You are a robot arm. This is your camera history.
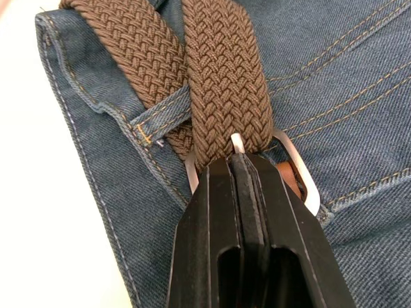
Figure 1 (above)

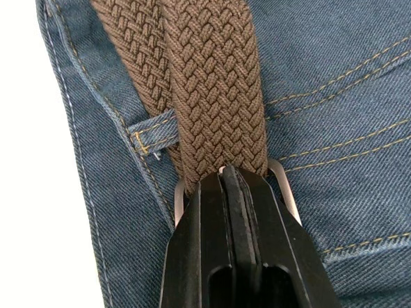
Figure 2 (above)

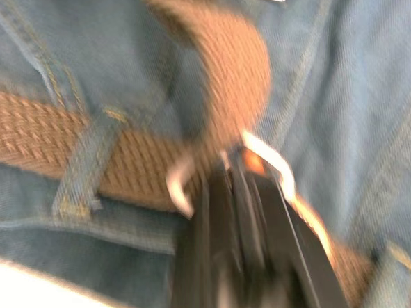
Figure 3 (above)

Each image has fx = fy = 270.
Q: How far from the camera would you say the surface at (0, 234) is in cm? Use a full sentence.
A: The distance between the camera and the surface at (0, 234) comes out to 11.8 cm.
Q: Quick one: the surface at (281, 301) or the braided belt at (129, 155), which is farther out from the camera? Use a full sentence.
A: From the camera's viewpoint, the farther of the braided belt at (129, 155) and the surface at (281, 301) is the braided belt at (129, 155).
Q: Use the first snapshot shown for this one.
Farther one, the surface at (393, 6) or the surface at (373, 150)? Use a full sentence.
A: Looking at the surface at (393, 6) and the surface at (373, 150), the one further back is the surface at (393, 6).
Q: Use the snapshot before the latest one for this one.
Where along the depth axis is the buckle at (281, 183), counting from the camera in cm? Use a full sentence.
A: The depth of the buckle at (281, 183) is 9.6 cm.
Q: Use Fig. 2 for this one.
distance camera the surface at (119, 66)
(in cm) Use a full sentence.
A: The estimated depth of the surface at (119, 66) from the camera is 12.8 cm.
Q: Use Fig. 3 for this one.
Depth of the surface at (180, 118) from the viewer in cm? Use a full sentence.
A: The range from the camera to the surface at (180, 118) is 11.0 cm.
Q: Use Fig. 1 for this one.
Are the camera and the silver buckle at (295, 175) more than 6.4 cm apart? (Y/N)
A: Y
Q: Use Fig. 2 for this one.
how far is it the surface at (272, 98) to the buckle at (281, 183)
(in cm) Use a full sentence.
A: From the surface at (272, 98) to the buckle at (281, 183) it is 3.9 cm.
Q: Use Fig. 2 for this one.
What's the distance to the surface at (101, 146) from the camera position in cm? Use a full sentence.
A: The surface at (101, 146) has a depth from the camera of 12.3 cm.
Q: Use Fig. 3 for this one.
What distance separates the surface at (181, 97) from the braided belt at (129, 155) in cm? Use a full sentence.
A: As the crow flies, the surface at (181, 97) to the braided belt at (129, 155) is 3.1 cm.
